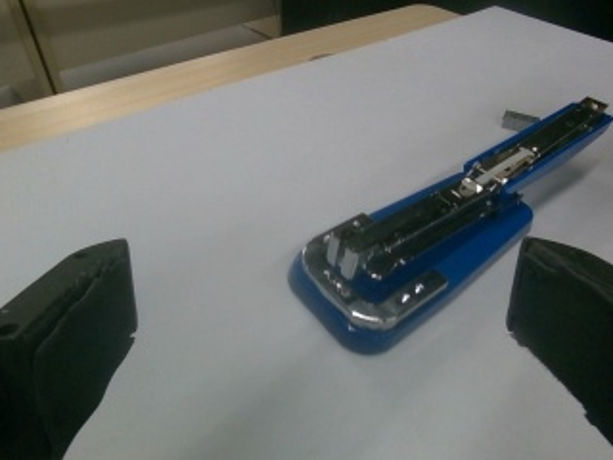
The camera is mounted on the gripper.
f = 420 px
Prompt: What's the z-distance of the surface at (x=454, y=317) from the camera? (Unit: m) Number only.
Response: 0.188

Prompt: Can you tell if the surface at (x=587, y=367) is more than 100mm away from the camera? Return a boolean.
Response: false

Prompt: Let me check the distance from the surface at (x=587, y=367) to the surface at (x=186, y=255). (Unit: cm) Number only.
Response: 16.3

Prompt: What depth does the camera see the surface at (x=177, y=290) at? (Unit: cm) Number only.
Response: 18.4

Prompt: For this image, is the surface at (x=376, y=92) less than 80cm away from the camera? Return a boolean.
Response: true

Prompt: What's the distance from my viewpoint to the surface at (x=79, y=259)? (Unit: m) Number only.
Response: 0.077

